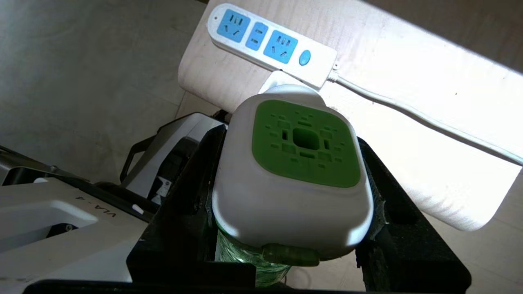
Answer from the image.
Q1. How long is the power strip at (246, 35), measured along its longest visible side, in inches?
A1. about 6.6 in

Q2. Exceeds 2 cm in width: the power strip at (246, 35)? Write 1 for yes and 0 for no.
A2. 1

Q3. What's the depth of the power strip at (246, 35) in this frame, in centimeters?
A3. about 33.0 cm

